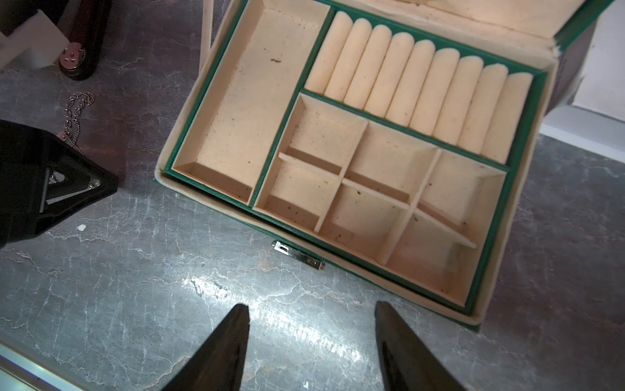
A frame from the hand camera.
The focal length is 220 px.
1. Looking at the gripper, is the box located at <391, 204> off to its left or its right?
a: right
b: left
a
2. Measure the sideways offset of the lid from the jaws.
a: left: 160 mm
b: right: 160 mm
b
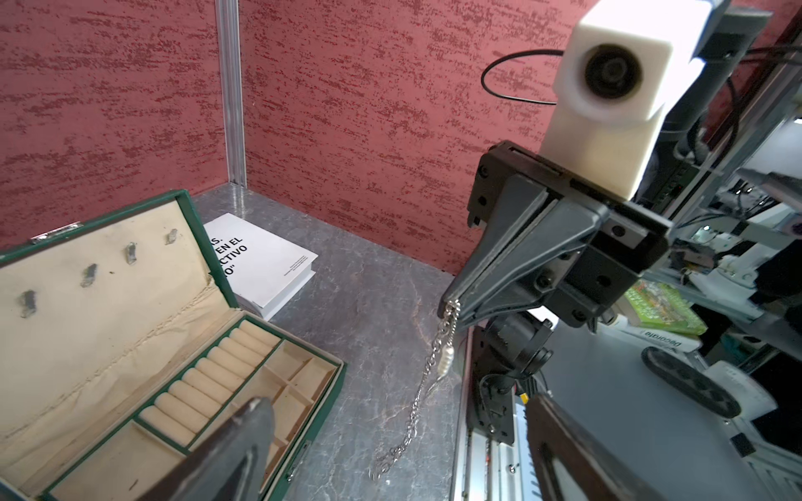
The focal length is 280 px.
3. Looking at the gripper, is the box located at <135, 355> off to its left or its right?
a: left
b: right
a
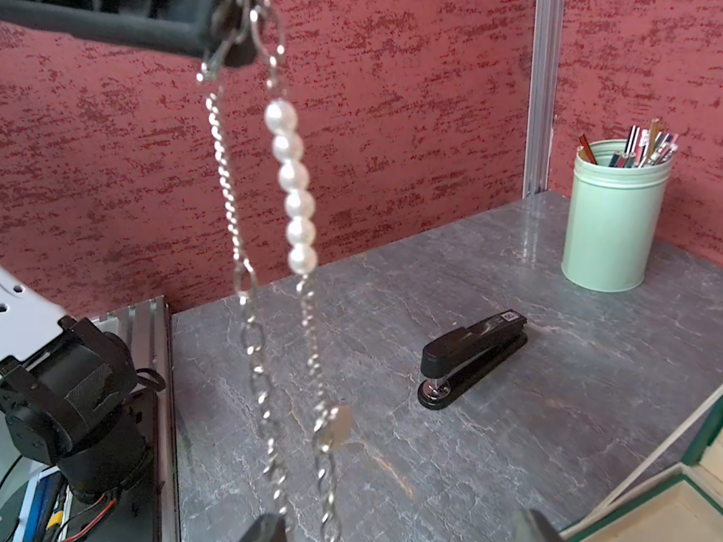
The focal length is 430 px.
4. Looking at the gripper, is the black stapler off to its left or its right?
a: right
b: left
a
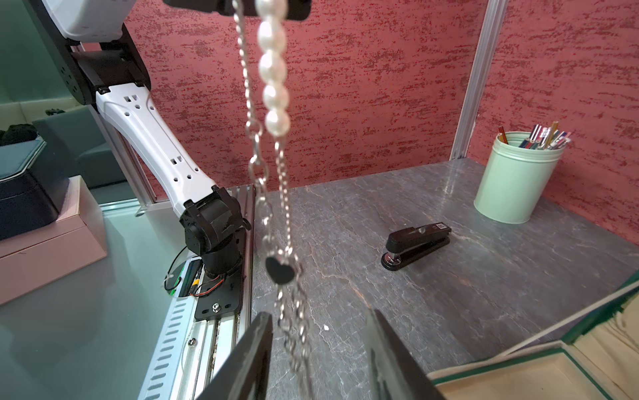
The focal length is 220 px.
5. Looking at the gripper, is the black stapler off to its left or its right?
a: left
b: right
b
